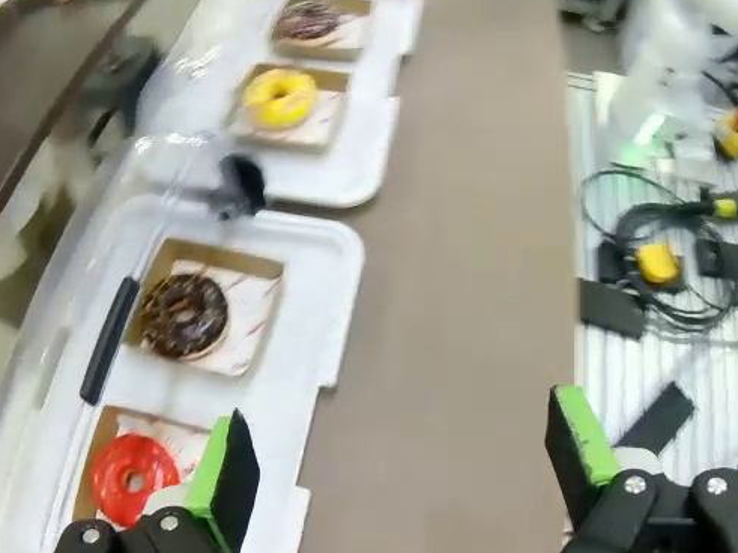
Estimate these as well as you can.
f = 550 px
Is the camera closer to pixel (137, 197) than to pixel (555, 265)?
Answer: Yes
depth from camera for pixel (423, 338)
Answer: The z-distance from the camera to pixel (423, 338) is 22.0 inches.
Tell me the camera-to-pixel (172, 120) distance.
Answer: The camera is separated from pixel (172, 120) by 17.8 inches.
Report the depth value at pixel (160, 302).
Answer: Looking through the camera, pixel (160, 302) is about 20.8 inches away.
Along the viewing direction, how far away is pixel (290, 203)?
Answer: From the lens, pixel (290, 203) is about 24.7 inches away.
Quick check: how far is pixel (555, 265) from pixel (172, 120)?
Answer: The actual distance between pixel (555, 265) and pixel (172, 120) is close to 17.2 inches.
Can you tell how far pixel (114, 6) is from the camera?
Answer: From where the picture was taken, pixel (114, 6) is about 21.6 inches away.
